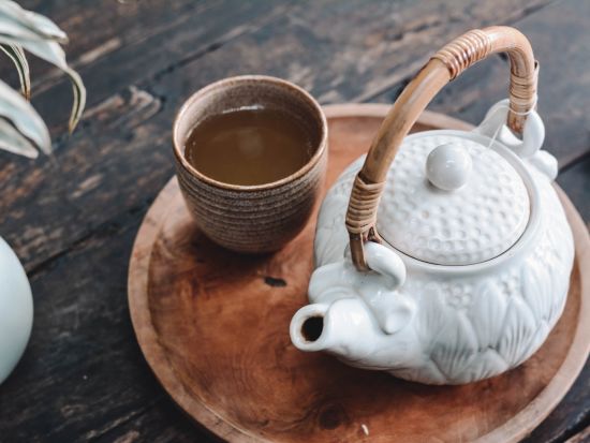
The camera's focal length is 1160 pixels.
Planning a pinch grasp on the cup rim: how wide is it? I need it in cm. Digits only.
=> 8.2
How long does the green tea at (249, 146) measure from end to end? I need it in cm. Digits only.
=> 7.2
The teapot lid — how wide is it in reality? I need it in cm. Digits only.
=> 7.0
What does the ceramic teacup measure across? I need it in cm. Digits only.
=> 7.9
Measure the straight-line distance from the cup rim at (246, 80) to the rattan teapot handle at (419, 101). I need it in cm. Digits only.
=> 17.3
Would you say the rattan teapot handle or the cup rim is farther from the camera?
=> cup rim
